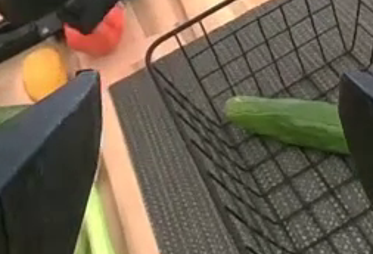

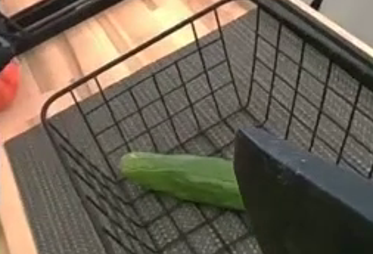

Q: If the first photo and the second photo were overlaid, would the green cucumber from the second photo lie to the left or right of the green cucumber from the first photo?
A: left
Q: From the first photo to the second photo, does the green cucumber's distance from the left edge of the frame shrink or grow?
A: shrink
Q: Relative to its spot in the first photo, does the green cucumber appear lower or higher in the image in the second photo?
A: lower
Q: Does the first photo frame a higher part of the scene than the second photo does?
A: no
